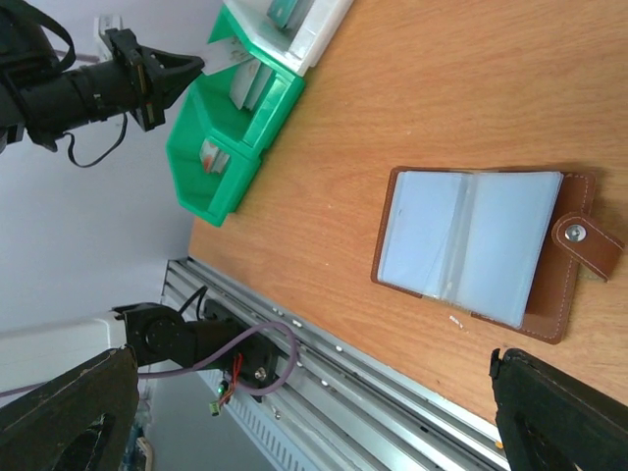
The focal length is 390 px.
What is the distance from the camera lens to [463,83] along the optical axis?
301 millimetres

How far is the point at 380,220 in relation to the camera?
0.352 meters

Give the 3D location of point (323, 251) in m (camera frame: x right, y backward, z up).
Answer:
(0.013, -0.409, -0.020)

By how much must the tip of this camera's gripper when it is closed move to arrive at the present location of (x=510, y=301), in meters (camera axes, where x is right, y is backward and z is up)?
(0.118, -0.132, -0.007)

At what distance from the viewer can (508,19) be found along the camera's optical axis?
27.9 centimetres

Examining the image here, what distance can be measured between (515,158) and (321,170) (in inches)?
8.31

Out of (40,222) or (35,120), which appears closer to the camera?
(35,120)

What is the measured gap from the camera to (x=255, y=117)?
0.467 m

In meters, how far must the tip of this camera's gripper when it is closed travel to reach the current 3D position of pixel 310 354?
0.333

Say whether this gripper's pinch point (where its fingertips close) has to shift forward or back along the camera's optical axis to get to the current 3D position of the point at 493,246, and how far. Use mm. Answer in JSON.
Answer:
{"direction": "forward", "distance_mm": 155}

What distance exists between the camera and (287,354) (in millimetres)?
443

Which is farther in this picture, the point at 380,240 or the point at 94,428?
the point at 380,240

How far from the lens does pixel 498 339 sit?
0.257m

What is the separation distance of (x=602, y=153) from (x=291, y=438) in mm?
372

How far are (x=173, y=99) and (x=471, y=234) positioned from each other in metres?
0.381

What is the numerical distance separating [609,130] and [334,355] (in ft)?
0.943

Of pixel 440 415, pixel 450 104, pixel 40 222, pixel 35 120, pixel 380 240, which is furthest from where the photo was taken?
pixel 40 222

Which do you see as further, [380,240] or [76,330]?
[76,330]

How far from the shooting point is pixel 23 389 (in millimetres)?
359

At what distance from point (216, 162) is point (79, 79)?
23.4cm

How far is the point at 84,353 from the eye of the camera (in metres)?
0.389

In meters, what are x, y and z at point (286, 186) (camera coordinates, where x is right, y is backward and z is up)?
(-0.031, -0.478, 0.056)

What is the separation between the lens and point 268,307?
1.577 feet

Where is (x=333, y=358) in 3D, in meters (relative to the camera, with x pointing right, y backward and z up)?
(0.022, -0.387, -0.126)

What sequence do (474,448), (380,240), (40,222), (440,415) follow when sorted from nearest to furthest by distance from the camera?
1. (474,448)
2. (440,415)
3. (380,240)
4. (40,222)

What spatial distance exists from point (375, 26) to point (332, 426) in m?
0.397

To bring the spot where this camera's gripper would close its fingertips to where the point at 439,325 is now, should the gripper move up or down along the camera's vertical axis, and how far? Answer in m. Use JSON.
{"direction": "down", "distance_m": 0.037}
